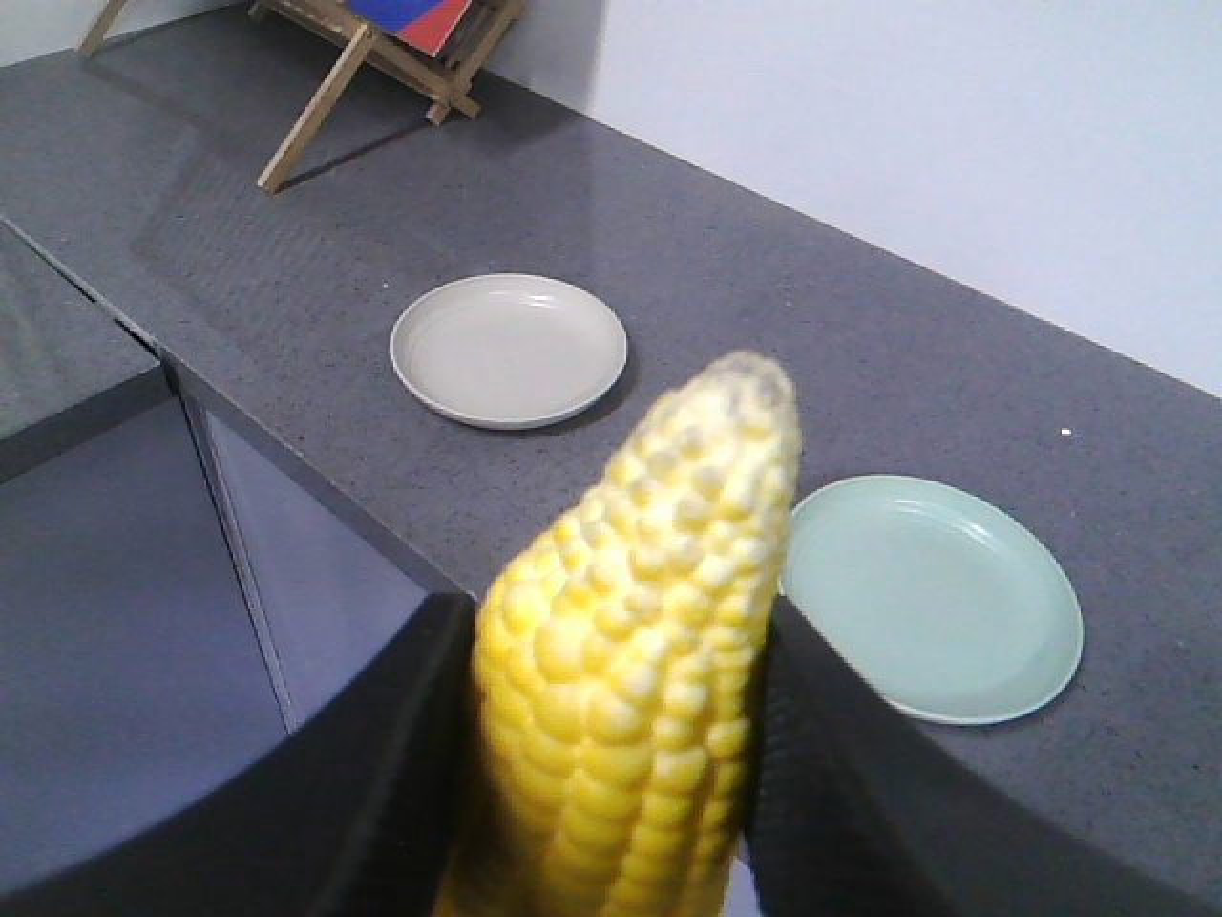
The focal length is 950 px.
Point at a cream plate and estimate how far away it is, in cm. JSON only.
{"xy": [503, 352], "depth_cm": 82.3}
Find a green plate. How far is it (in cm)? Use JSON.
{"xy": [930, 591], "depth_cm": 66.2}
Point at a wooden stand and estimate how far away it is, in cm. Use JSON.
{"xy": [443, 81], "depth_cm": 110.2}
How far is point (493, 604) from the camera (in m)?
0.111
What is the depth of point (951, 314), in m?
0.919
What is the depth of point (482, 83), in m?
1.228
